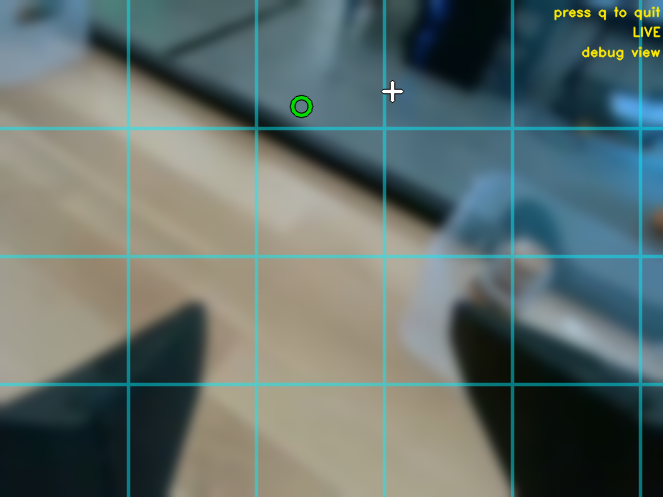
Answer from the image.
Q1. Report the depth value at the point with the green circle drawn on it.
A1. 2.19 m

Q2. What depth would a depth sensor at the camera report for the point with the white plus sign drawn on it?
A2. 2.54 m

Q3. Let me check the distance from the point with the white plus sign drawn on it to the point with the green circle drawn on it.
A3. 0.63 m

